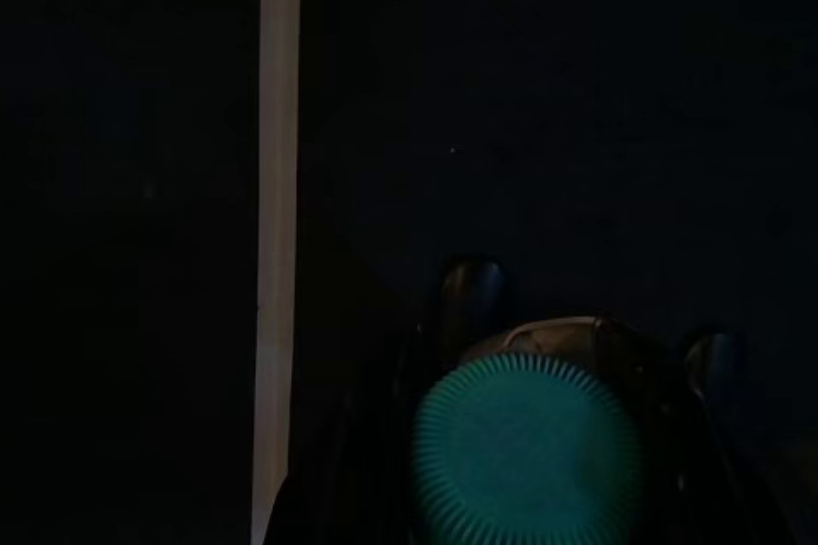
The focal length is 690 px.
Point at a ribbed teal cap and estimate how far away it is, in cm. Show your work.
Pixel: (525, 486)
Endpoints: (413, 486), (645, 486)
Size in the image = 645 − 413 = 232 px
True size ≈ 2.7 cm
Distance from the camera = focal length × true size ÷ size in the image = 690 × 2.7 ÷ 232 = 8.0 cm
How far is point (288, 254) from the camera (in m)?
0.573
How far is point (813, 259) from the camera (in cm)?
65.2
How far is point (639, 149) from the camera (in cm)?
61.3
